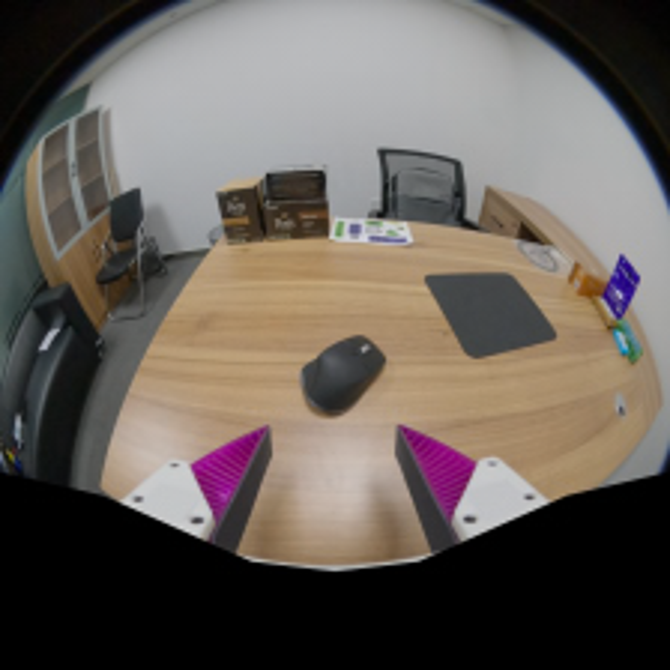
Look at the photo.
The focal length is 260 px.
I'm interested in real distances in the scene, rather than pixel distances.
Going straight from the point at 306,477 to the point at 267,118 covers 1857 mm.
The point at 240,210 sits 521 mm from the camera.
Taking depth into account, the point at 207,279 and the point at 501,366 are 567 mm apart.
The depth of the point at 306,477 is 253 mm.
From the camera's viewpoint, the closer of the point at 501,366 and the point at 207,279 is the point at 501,366.
